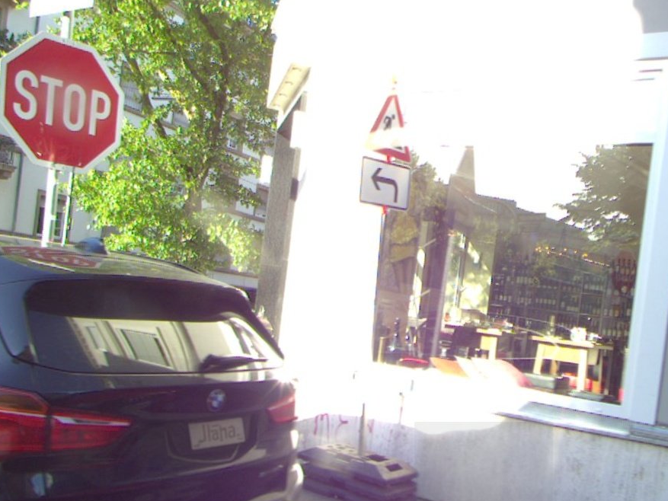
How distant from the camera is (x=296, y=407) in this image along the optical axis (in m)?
3.27

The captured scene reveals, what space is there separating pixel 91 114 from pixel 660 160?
404 centimetres

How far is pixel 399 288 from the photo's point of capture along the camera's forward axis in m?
6.39

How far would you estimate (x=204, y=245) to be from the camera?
14318mm

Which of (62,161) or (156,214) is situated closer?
(62,161)

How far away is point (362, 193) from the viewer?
525 centimetres

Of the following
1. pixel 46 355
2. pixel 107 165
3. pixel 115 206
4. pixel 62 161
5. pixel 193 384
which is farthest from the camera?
pixel 115 206

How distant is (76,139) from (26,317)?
341 cm

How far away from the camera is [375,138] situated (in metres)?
5.35

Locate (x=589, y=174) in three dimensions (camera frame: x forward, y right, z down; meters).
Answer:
(8.81, 3.03, -0.86)

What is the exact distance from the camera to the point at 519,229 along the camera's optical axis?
16259 mm

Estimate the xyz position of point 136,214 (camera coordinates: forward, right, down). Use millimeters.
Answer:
(13405, -3373, -570)

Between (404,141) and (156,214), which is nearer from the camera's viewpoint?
(404,141)

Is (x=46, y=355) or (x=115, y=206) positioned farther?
(x=115, y=206)

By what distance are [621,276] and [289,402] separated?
514 inches

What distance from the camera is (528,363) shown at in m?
11.7

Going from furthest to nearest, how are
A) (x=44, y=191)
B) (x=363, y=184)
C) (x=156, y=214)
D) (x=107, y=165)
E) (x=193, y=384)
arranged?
(x=44, y=191) > (x=156, y=214) > (x=107, y=165) > (x=363, y=184) > (x=193, y=384)

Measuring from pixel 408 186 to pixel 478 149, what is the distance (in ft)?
2.10

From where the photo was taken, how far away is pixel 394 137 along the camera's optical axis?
554cm

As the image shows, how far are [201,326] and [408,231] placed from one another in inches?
120

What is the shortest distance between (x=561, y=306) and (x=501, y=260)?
5.42 ft

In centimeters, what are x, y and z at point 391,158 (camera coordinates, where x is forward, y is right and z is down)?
(548, 42, -63)

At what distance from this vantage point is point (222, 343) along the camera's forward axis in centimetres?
328
